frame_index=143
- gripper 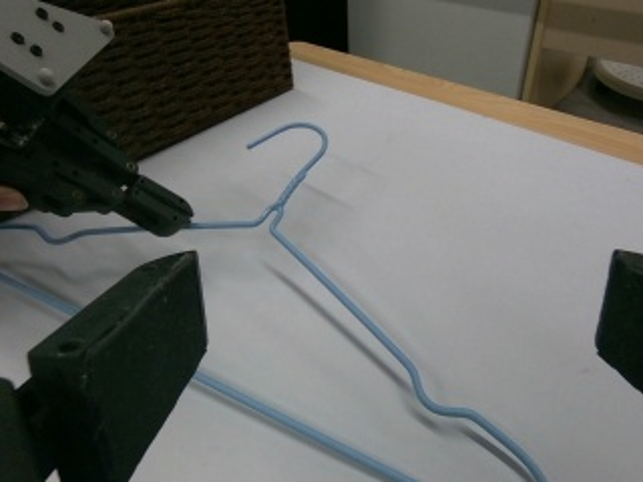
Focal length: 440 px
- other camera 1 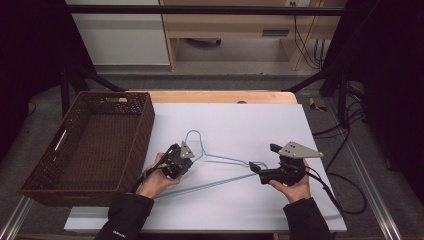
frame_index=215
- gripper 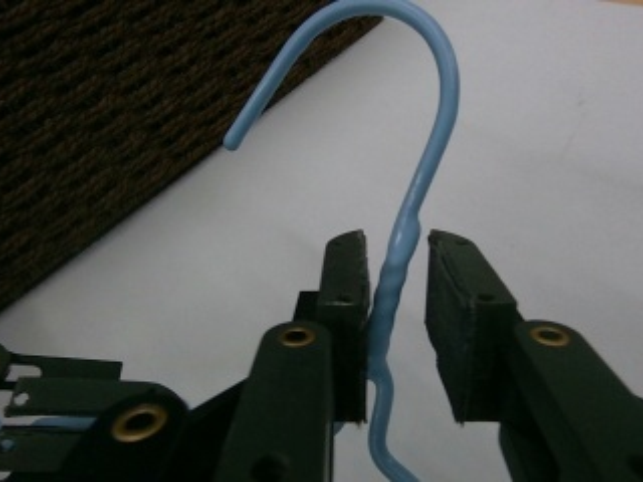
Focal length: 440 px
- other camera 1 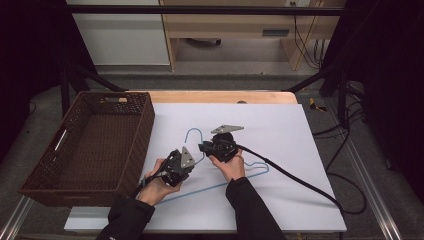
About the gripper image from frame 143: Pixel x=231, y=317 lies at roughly 10.9 inches from the camera.
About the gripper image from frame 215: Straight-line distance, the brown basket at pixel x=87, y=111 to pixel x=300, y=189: 4.5 inches.
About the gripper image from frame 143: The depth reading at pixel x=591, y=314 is 9.6 inches.
